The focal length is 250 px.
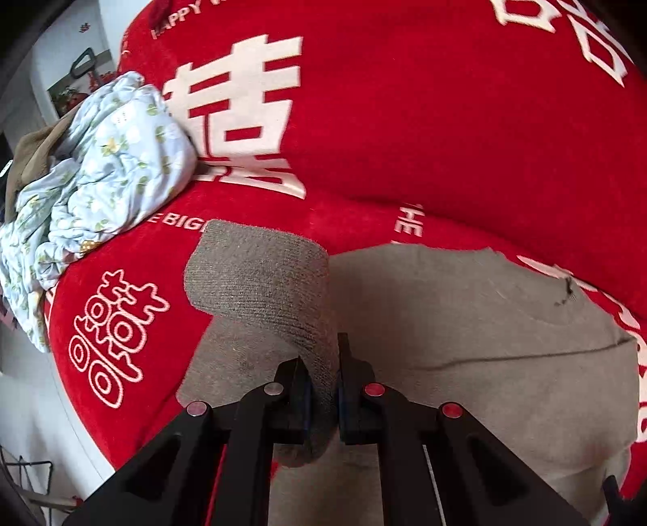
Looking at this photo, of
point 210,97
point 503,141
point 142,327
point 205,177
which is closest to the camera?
point 503,141

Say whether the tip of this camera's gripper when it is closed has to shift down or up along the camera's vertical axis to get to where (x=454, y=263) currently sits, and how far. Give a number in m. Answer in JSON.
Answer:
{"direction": "up", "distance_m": 0.049}

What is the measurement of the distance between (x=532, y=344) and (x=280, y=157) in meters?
0.386

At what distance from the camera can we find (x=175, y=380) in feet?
0.683

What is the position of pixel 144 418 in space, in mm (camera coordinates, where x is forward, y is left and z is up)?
(179, 190, -149)

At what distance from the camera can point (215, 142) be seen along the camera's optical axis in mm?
354

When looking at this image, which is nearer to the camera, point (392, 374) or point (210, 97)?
point (392, 374)

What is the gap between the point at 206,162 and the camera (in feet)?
1.334

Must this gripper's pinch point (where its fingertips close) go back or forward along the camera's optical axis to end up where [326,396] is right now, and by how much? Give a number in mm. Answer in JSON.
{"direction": "back", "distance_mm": 44}

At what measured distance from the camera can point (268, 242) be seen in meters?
0.090

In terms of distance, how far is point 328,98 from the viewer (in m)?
0.252

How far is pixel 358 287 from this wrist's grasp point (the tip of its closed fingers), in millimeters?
111

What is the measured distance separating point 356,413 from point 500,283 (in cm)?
24.3

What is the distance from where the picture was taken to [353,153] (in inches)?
10.43

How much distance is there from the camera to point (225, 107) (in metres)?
0.314

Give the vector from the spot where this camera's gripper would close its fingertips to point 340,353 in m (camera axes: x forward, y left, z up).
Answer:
(-0.030, -0.006, 0.003)

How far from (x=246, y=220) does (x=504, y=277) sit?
0.350m

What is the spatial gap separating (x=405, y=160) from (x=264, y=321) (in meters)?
0.238

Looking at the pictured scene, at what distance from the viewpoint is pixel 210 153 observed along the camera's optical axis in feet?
1.230

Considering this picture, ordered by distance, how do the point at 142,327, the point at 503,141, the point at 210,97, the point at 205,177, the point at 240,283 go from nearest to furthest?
the point at 240,283 < the point at 503,141 < the point at 142,327 < the point at 210,97 < the point at 205,177

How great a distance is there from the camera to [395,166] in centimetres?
25.0

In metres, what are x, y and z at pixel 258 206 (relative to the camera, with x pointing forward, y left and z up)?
(0.368, 0.105, 0.108)

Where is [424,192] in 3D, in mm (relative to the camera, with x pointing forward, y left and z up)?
(261, -113, 96)

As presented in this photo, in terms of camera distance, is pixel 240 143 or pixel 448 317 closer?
pixel 448 317

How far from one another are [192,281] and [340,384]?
0.064m

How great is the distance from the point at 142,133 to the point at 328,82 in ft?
1.032
